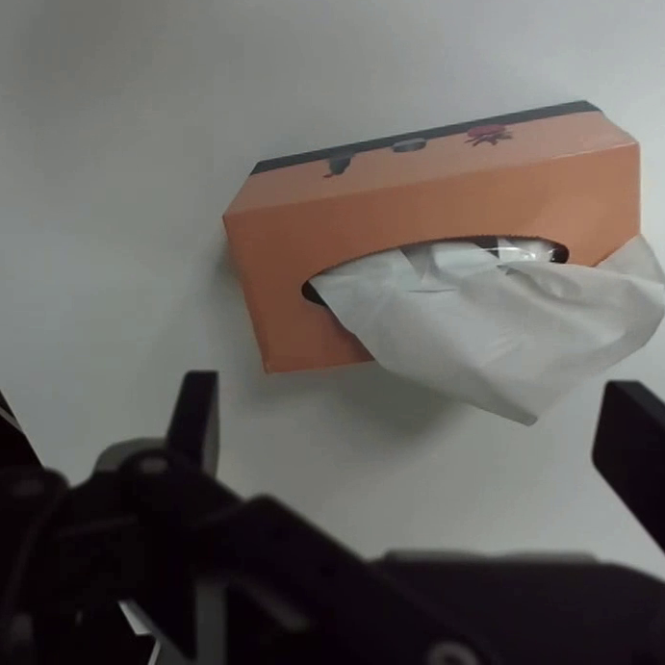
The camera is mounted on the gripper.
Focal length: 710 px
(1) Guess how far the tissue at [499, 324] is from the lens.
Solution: ~38.3 centimetres
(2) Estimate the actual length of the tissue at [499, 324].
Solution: ~16.2 centimetres
